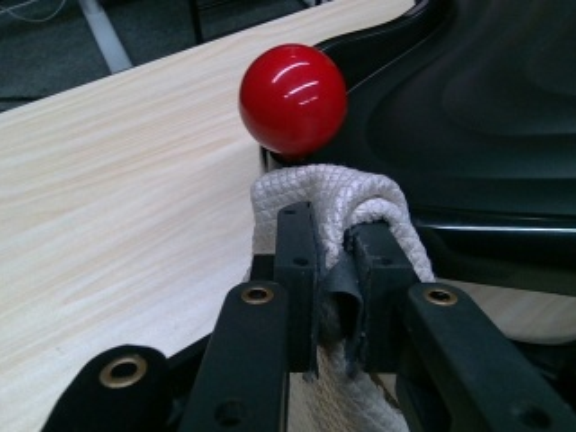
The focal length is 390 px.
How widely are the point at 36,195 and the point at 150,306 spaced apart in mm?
118

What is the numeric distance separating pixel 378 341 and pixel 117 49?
4.667ft

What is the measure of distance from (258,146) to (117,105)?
0.393 feet

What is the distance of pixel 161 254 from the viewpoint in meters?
0.240

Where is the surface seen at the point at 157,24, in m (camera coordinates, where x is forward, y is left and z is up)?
(1.376, 0.463, 0.681)

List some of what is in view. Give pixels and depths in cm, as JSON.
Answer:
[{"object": "red ball", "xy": [292, 99], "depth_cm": 10.7}, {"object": "cloth", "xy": [333, 204], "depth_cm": 9.8}]

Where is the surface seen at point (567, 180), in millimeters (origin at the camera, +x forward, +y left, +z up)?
(103, -75, 9)

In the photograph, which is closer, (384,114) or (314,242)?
(314,242)

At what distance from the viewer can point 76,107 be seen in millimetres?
305

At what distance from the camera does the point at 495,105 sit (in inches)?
5.41

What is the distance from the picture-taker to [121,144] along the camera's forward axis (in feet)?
0.936

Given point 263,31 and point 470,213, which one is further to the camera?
point 263,31

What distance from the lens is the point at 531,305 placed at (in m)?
0.225

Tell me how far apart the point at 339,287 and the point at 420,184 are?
48mm

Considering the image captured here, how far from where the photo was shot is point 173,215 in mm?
255

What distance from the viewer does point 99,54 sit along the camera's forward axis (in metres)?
1.284

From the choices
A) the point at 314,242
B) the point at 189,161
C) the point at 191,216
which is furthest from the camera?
the point at 189,161

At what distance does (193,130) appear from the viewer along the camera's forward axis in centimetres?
29.4
